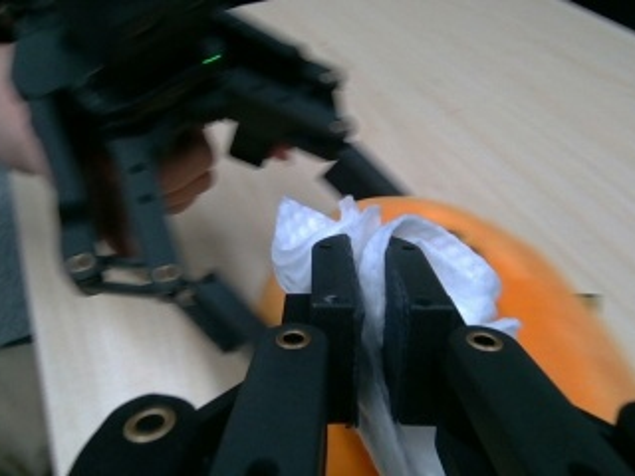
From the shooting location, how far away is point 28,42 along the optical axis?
13.3 centimetres

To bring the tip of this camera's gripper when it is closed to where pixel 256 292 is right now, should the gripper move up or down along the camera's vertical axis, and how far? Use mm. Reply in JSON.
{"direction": "down", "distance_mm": 24}

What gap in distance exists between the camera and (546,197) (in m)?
0.29

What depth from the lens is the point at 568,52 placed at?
42.5 cm

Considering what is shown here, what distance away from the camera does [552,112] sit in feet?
1.17

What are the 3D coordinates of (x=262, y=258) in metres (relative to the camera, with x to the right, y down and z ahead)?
(-0.032, 0.012, 0.255)

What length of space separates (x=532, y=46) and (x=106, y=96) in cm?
43.7

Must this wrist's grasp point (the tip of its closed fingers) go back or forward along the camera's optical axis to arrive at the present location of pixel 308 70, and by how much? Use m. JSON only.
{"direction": "forward", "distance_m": 0.052}

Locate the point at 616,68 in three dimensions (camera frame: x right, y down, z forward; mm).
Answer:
(285, -162, 407)

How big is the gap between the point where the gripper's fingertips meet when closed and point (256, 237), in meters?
0.16

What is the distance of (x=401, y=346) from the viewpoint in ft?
0.24

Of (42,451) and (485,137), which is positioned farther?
(485,137)

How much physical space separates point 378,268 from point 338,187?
0.08 m

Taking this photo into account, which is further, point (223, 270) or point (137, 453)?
point (223, 270)

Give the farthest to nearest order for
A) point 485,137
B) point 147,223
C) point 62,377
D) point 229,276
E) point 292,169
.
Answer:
point 485,137 → point 292,169 → point 229,276 → point 62,377 → point 147,223

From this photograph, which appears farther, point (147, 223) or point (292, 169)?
point (292, 169)

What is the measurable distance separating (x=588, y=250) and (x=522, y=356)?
0.791 ft

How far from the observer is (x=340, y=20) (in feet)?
1.51

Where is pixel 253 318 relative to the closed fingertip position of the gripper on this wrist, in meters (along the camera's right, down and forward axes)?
(-0.028, 0.017, 0.015)

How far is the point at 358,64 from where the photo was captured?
1.319ft

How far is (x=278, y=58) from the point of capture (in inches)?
6.39

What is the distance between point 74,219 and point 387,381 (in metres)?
0.10

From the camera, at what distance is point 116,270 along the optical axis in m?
0.13

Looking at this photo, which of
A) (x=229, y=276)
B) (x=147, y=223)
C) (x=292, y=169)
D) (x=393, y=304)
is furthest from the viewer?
(x=292, y=169)

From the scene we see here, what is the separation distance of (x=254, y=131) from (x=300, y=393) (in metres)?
0.12

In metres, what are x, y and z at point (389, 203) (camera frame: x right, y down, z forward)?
(0.026, -0.012, 0.153)

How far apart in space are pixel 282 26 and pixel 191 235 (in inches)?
11.36
